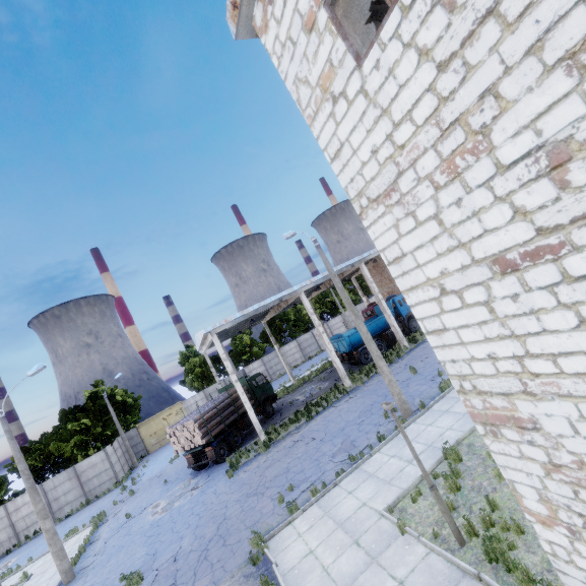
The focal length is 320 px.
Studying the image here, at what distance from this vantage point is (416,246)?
182 inches

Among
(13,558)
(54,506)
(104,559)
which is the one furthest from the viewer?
(54,506)

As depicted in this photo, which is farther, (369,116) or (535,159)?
(369,116)

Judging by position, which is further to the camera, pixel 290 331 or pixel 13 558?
pixel 290 331

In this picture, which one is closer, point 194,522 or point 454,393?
point 454,393

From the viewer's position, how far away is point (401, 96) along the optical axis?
386cm

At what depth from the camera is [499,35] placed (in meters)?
2.78

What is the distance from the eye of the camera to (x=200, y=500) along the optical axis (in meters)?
17.5

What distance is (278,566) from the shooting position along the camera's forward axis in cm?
943

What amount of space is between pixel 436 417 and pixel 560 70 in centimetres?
1271

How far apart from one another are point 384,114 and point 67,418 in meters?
45.5

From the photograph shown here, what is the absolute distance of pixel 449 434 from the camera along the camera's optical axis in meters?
11.2

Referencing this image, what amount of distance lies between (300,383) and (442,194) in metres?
31.8

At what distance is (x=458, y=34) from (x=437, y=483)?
10.3 meters

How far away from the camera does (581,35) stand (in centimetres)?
235

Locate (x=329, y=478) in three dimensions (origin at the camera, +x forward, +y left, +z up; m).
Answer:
(12.58, -1.44, -7.13)

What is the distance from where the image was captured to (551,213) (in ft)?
9.86

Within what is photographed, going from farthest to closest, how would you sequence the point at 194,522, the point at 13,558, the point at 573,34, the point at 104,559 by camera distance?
1. the point at 13,558
2. the point at 104,559
3. the point at 194,522
4. the point at 573,34

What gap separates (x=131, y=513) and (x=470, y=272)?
2607cm

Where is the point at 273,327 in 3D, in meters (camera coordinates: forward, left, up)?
(49.39, 2.78, -5.19)

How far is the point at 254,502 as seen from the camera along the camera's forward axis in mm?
14041

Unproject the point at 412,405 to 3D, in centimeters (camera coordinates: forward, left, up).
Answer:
(1492, -557, -520)

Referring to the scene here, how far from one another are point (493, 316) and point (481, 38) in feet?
9.81
